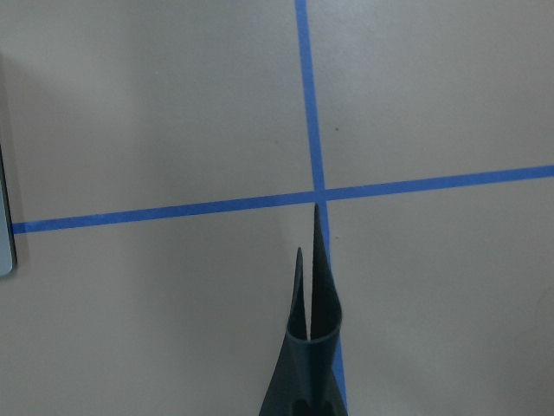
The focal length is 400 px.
The 3D distance between the spot at pixel (311, 235) and the spot at pixel (9, 344) comes to 11.8 inches.
The image puts the spot at pixel (156, 99) at a depth of 14.3 inches.
The camera's distance to the spot at pixel (143, 80) comes out to 14.3 inches.
The estimated distance from the spot at pixel (362, 78) to the spot at pixel (143, 80) is 7.8 inches.
The depth of the spot at pixel (362, 78) is 13.9 inches.
Along the camera's viewing axis, the spot at pixel (9, 344) is 14.7 inches out.
